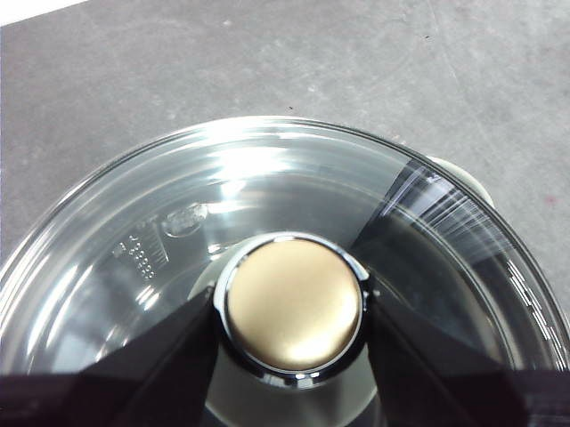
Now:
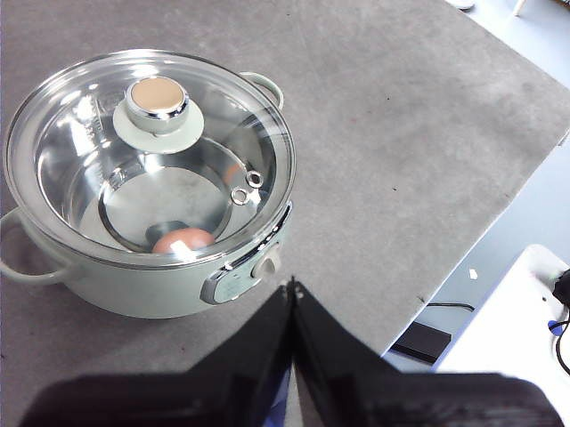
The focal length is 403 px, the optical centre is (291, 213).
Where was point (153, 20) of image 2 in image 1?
[247, 58]
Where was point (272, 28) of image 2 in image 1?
[406, 59]
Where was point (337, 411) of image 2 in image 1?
on the gripper
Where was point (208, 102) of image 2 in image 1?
hidden
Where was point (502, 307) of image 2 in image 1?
out of view
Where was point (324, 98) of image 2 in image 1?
[498, 163]
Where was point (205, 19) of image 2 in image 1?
[315, 51]
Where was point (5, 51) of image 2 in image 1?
[54, 110]
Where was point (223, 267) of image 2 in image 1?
out of view
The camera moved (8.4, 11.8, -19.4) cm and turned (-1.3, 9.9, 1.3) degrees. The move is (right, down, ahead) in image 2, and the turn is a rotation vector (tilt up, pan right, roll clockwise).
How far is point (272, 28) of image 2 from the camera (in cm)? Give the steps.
Match in image 1: (406, 59)
Lens distortion: small
Without the rotation = (406, 59) rotated by (1.3, -9.9, -1.3) degrees = (331, 52)
Parallax in x = 331 - 272 = 59 px
Pixels from centre = 331 - 291 = 40 px
Depth = (focal length * move right - pixels from centre * move ahead) / parallax = (403 * 8.4 - 40 * (-19.4)) / 59 = (3385.2 - (-776)) / 59 = 4161.2 / 59 = 70.5 cm
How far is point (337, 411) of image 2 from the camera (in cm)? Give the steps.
Match in image 1: it moves with the camera, so can't triangulate
Estimated depth ~ 6.7 cm
